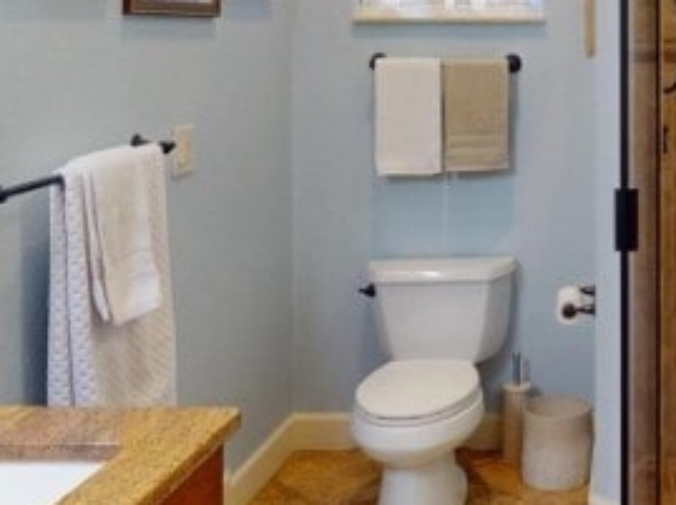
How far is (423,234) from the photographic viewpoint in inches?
152

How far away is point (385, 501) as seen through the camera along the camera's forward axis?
10.4 ft

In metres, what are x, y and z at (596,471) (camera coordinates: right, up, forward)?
(0.68, -0.58, 3.21)

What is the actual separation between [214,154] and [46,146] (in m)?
0.99

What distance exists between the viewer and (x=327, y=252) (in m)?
3.89

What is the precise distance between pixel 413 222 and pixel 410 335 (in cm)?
43

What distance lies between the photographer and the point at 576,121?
12.6 feet

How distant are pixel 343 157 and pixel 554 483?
3.98 ft

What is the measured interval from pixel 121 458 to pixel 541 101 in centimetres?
269

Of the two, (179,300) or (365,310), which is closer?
(179,300)

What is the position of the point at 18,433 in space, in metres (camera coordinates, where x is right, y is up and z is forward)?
(-0.42, -0.24, 1.50)

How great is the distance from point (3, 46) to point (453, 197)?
82.8 inches

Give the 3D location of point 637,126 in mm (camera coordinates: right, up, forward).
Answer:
(647, 277, 2627)

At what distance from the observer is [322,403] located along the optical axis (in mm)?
3950

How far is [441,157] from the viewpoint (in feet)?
12.2

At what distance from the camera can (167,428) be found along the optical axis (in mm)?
1525

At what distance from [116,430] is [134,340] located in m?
0.73

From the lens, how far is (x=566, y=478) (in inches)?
142

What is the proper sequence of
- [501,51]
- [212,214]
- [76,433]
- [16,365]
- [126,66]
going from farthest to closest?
[501,51]
[212,214]
[126,66]
[16,365]
[76,433]

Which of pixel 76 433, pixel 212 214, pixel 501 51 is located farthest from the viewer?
pixel 501 51

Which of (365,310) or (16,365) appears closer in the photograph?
(16,365)

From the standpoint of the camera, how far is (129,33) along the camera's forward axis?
99.8 inches
